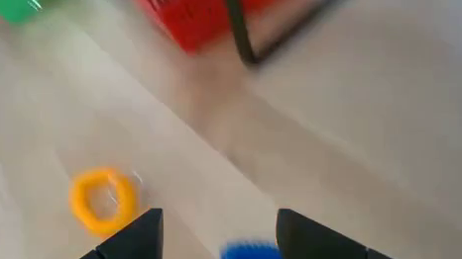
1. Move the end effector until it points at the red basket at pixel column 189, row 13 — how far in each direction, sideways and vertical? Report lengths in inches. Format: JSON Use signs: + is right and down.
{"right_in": -0.5, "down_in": -3.1}
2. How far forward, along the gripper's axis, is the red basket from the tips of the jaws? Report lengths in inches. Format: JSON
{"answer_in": 6.5}
